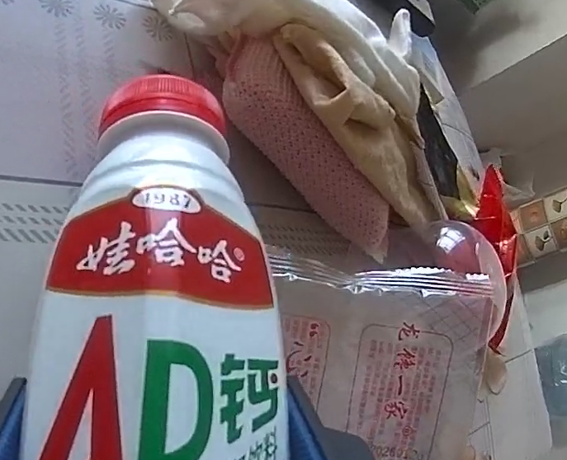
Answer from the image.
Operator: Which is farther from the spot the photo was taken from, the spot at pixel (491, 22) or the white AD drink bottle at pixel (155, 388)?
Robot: The spot at pixel (491, 22).
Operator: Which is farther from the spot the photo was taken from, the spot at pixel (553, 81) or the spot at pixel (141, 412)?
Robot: The spot at pixel (553, 81).
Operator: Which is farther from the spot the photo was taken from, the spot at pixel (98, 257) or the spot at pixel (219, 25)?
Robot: The spot at pixel (219, 25).
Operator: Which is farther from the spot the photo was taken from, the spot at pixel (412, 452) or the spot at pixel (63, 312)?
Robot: The spot at pixel (412, 452).
